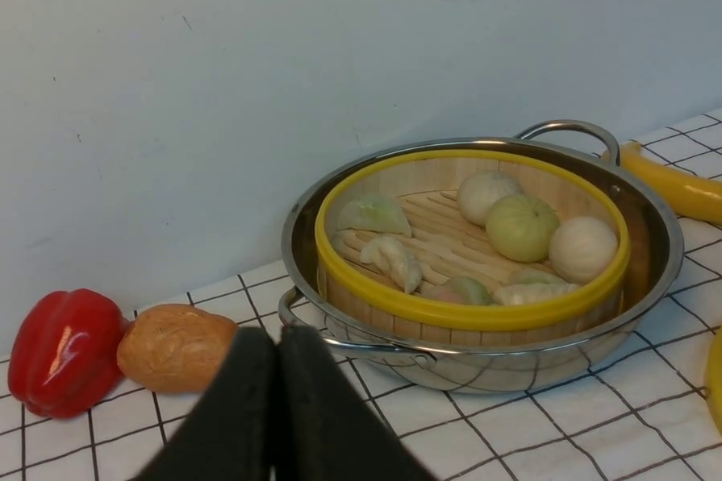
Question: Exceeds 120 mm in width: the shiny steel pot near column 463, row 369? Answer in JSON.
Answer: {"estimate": true}

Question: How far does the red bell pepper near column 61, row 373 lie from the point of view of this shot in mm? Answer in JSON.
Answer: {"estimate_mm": 511}

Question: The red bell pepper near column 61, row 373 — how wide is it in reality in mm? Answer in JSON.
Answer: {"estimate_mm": 75}

